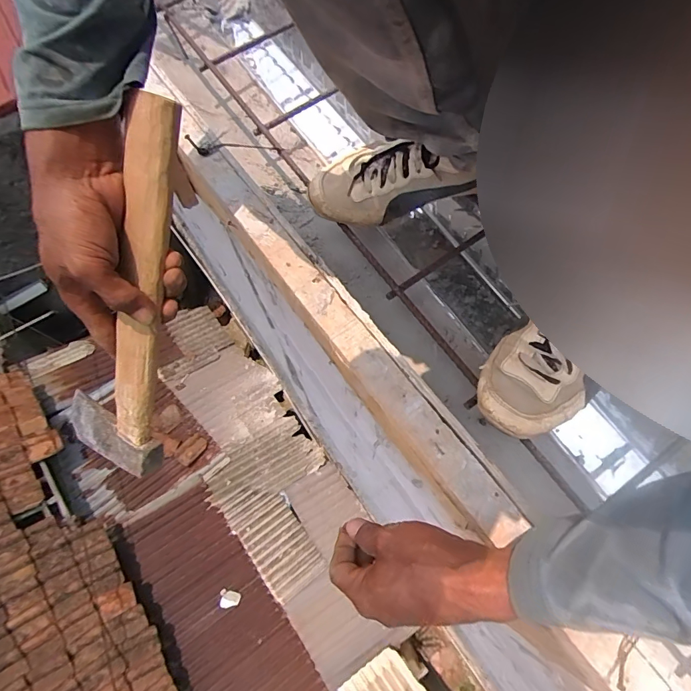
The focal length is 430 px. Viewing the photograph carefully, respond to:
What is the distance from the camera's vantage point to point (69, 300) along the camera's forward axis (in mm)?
333

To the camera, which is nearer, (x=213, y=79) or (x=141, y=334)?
(x=141, y=334)

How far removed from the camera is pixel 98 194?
305 millimetres

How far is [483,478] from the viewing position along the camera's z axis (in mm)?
354

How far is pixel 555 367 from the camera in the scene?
404mm

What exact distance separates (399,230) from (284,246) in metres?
0.205

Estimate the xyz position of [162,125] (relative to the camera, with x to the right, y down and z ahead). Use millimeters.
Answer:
(-129, -155, 301)

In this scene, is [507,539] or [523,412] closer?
[507,539]

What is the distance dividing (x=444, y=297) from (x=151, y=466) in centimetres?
38.2

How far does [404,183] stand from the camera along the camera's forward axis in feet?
1.560

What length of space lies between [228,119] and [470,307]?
18.14 inches

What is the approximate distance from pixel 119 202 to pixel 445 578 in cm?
34.8

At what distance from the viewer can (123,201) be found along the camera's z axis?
32.2cm

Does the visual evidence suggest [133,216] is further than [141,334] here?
No

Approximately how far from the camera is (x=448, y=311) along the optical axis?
53.1 centimetres

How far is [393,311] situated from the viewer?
53.4 centimetres

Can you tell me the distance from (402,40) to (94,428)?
0.427 metres

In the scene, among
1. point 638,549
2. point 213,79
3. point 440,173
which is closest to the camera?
point 638,549

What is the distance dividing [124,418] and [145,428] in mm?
20

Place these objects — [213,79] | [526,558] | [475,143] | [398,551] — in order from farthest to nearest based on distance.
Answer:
[213,79] → [475,143] → [398,551] → [526,558]

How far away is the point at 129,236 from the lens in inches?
12.83

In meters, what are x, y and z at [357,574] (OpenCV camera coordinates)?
(0.009, 0.180, 0.335)

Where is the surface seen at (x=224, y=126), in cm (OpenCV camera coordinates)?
(-18.4, -33.2, 64.7)
